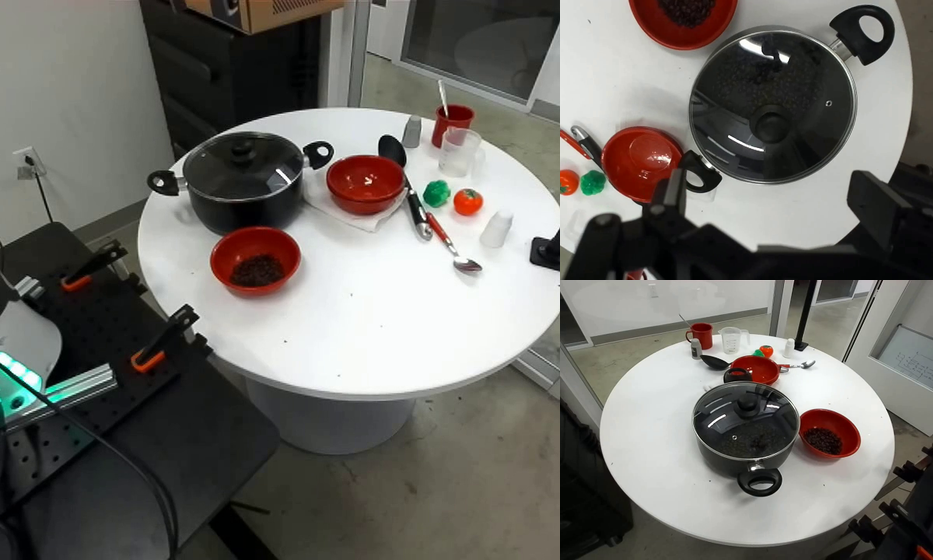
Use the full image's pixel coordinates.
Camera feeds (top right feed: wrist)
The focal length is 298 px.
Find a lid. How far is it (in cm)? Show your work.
Pixel: (799, 146)
Opposite edges: (700, 71), (844, 143)
Size in pixels = √((844 − 700)² + (143 − 71)²) = 161 px
True size ≈ 24.7 cm
Distance from the camera = focal length × true size / size in pixels = 298 × 24.7 / 161 = 45.7 cm
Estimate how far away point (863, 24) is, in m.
0.449
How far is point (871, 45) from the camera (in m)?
0.404
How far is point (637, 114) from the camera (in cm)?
58.9
